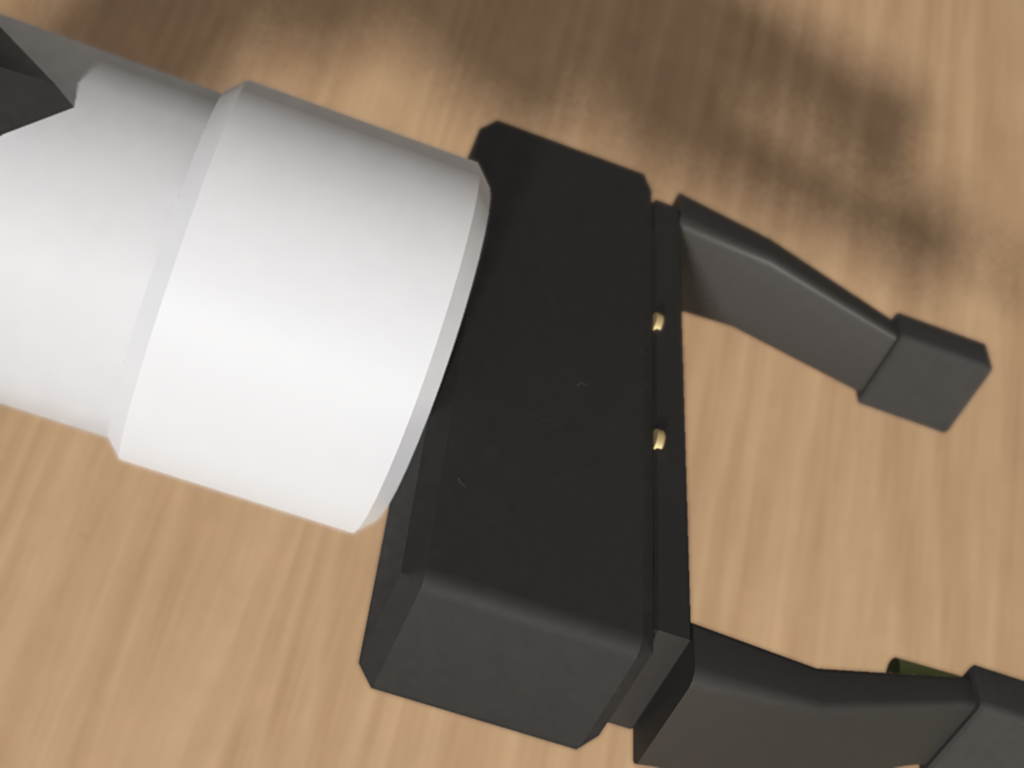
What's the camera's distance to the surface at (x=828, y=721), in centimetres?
23.3 centimeters
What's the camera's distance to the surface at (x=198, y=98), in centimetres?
25.4 centimeters
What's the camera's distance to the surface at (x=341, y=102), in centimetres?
56.6 centimeters
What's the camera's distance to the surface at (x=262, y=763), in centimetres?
43.4 centimeters
